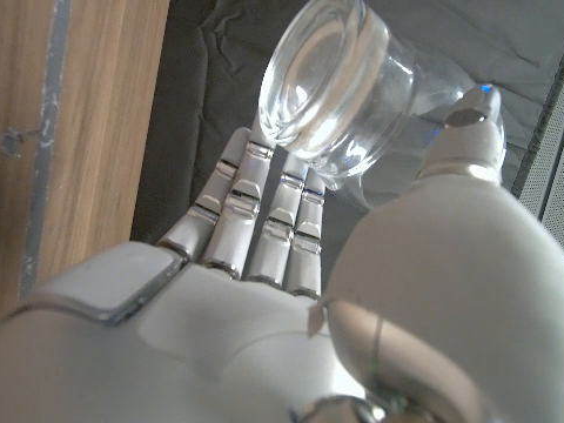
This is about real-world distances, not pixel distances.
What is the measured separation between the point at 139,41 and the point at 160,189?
195 millimetres

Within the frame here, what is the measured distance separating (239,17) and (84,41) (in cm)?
29.7

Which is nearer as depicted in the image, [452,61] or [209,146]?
[209,146]

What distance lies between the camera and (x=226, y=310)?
2.70 inches

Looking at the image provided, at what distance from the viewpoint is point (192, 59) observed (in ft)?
1.385

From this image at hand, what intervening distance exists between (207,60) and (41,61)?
0.303 m

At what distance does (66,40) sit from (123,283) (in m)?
0.198

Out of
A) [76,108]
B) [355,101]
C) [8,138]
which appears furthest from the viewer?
[76,108]

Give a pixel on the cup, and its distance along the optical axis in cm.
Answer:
(344, 87), 9.8 cm

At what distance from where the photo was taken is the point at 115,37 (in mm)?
254

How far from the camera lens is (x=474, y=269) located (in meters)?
0.049

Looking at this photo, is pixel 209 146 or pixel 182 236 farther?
pixel 209 146

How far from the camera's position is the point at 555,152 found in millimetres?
960

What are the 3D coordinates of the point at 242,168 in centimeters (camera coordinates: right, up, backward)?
(-2.0, 2.0, -13.2)

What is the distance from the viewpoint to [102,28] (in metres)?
0.226

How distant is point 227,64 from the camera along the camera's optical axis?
17.10 inches

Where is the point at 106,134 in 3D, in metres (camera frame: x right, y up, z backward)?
(-0.178, 0.072, -0.270)

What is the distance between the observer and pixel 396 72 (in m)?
0.102
